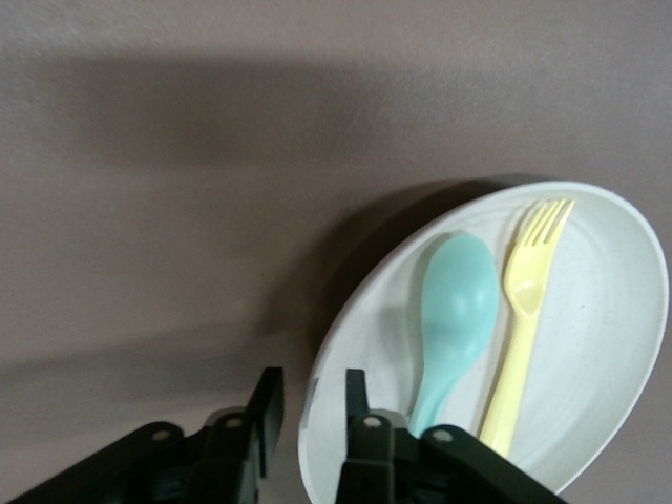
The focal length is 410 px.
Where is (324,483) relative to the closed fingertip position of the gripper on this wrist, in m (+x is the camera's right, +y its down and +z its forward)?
(0.004, 0.043, 0.023)

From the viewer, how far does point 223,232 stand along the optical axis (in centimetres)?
14.4

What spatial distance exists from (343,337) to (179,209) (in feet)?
0.27

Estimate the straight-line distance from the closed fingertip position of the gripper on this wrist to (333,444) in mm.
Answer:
35

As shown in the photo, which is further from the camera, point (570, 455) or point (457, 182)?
point (570, 455)

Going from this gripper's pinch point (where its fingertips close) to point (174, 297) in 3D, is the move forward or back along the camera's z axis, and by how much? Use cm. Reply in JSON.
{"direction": "back", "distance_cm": 1.9}

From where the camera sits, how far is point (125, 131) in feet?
0.41

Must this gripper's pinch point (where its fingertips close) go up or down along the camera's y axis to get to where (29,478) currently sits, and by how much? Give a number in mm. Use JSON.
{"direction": "down", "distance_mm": 19}

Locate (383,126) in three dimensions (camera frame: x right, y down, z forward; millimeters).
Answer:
(16, -48, 150)

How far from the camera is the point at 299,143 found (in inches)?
5.64

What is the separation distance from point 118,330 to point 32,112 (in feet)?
0.24

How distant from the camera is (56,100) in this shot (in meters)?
0.12

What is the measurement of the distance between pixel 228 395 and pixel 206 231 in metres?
0.07

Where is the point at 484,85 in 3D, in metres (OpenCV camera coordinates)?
(0.057, -0.067, 0.158)

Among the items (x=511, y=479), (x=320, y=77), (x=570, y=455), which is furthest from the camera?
(x=570, y=455)

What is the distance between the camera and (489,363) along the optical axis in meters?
0.21

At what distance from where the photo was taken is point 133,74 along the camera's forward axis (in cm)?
12.0

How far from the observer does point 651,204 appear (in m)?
0.21

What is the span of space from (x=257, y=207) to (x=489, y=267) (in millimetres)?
98

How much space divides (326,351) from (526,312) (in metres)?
0.10

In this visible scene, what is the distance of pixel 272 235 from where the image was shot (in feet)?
0.50

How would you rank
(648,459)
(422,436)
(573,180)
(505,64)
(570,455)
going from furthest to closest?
(648,459)
(570,455)
(573,180)
(505,64)
(422,436)

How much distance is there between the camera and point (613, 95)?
181 mm

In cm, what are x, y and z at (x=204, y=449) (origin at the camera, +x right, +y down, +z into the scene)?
(-3.5, 5.1, 10.6)

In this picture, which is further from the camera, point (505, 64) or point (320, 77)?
point (505, 64)

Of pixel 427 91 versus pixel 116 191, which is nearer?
pixel 116 191

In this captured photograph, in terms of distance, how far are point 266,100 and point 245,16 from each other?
0.081 feet
